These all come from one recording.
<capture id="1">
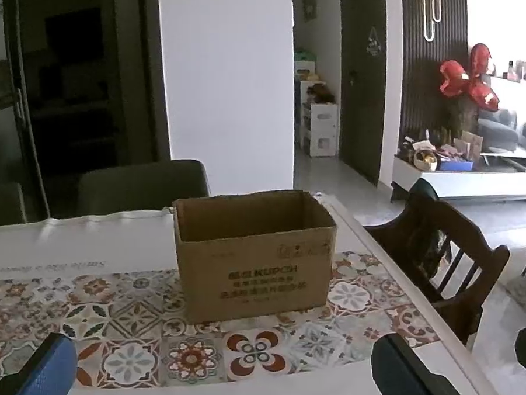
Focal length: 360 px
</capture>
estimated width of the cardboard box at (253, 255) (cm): 22.6
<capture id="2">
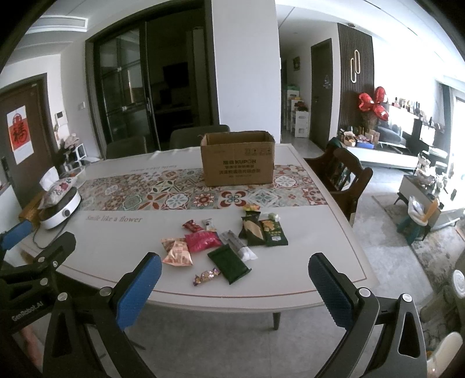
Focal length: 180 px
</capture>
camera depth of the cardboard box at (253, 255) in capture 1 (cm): 49.4
